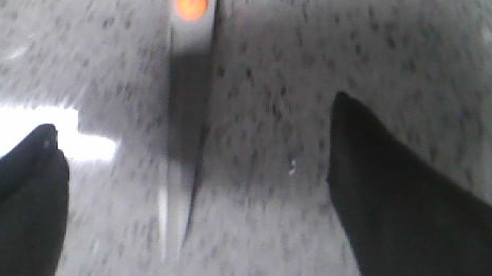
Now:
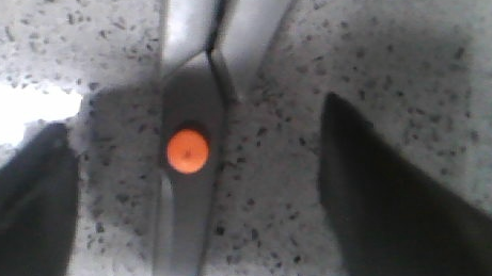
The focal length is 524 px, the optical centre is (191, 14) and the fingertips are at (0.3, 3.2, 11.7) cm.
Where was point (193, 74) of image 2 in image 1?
out of view
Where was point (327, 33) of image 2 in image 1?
out of view
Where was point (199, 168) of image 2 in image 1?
[200, 14]
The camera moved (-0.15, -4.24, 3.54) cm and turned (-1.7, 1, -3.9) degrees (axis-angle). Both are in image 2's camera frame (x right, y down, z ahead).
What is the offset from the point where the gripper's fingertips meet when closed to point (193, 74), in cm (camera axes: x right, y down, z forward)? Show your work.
Match in image 1: out of view, so can't triangulate
Depth by eye ≈ 12.8 cm
Right of the camera = (x - centre x) · depth / focal length = (193 - 191) · 12.8 / 524 = 0.0 cm
Down from the camera = (y - centre y) · depth / focal length = (74 - 14) · 12.8 / 524 = 1.5 cm
Offset = (right, down, depth) - fingertips = (0.0, 1.5, 12.8) - (0.3, 3.2, 11.7) = (-0.3, -1.7, 1.1) cm
Between the fingers? no
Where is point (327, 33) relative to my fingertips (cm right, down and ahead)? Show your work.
Match in image 1: out of view, so can't triangulate
Depth by eye ≈ 13.3 cm
Right of the camera = (x - centre x) · depth / focal length = (327 - 191) · 13.3 / 524 = 3.5 cm
Down from the camera = (y - centre y) · depth / focal length = (33 - 14) · 13.3 / 524 = 0.5 cm
Offset = (right, down, depth) - fingertips = (3.5, 0.5, 13.3) - (0.3, 3.2, 11.7) = (3.2, -2.7, 1.6) cm
Between the fingers? no
